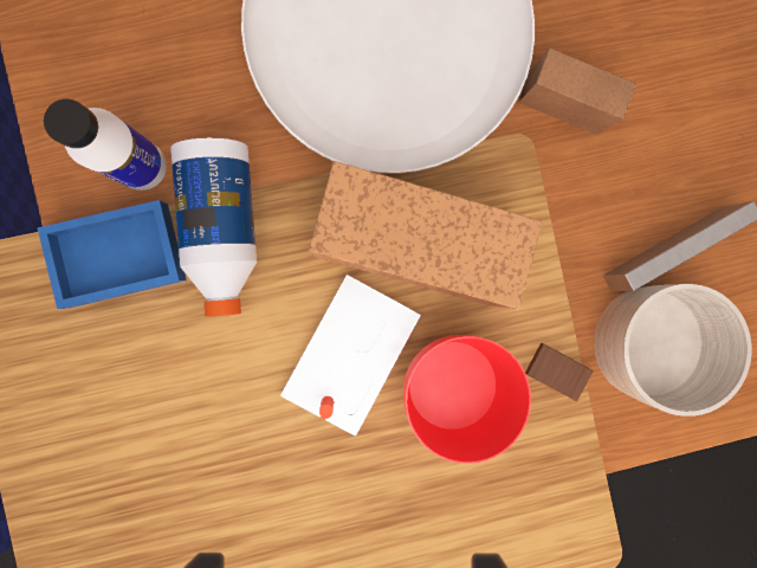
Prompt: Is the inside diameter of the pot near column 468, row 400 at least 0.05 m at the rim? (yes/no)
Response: Yes

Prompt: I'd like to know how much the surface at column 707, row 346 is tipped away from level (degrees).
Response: Approximately 86°

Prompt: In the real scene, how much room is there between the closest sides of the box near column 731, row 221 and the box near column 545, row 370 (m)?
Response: Approximately 0.07 m

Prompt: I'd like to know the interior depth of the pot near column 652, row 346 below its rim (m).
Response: Approximately 0.06 m

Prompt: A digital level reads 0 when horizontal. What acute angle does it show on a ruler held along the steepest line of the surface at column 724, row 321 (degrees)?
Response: Approximately 89°

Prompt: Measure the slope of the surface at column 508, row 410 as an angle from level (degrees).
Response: Approximately 81°

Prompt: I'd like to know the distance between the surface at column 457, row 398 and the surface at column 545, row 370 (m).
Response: Approximately 0.09 m

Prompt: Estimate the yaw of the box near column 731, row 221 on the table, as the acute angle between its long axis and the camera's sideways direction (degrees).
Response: Approximately 29°

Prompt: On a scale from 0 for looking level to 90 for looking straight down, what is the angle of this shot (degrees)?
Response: Approximately 87°

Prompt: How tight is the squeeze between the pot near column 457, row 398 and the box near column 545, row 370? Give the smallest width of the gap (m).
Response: Approximately 0.03 m

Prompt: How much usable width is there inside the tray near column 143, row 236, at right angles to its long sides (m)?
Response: Approximately 0.06 m

